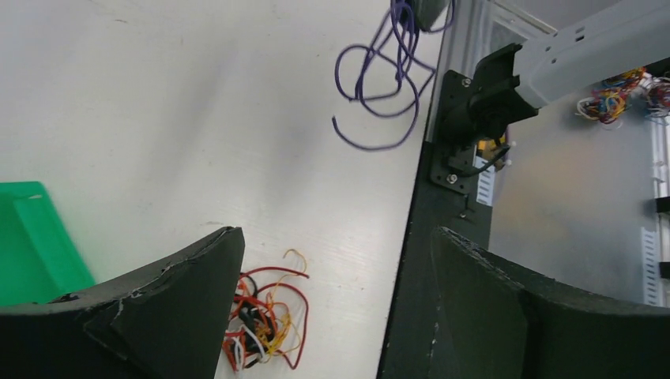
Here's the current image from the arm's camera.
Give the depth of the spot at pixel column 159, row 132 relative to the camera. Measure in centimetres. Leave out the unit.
38.5

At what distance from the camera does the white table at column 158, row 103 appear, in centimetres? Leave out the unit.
39.2

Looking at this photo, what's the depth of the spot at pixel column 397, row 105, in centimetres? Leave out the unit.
50.2

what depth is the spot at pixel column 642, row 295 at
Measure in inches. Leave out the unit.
23.1

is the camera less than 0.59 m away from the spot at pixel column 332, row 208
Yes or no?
yes

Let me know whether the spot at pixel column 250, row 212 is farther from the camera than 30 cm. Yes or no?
yes

